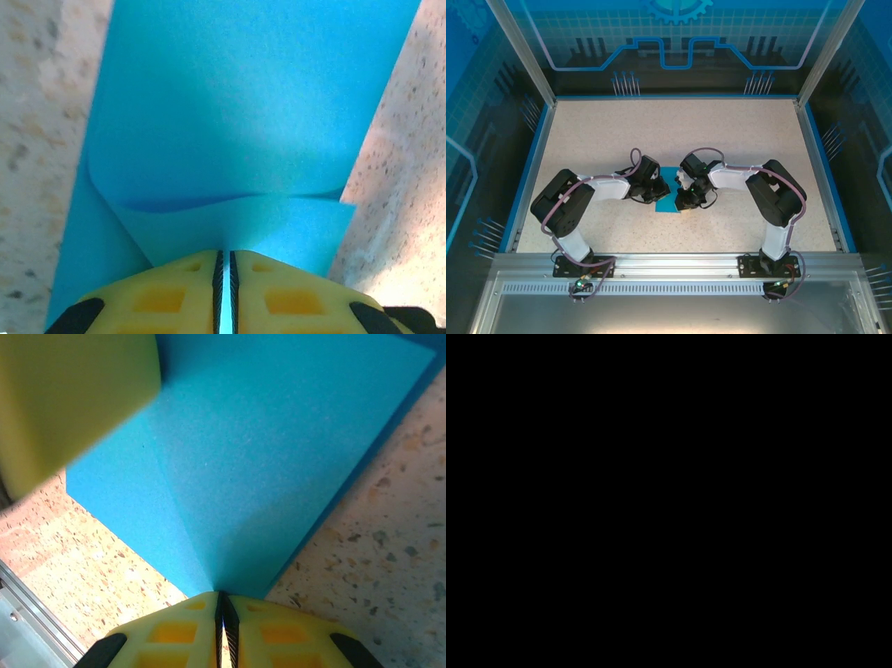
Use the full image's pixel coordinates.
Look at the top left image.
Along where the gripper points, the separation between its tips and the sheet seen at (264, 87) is 0.6 inches.
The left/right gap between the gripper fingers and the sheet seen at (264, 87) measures 0.4 inches right.
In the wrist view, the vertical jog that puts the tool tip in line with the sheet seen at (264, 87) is 1.9 inches up.
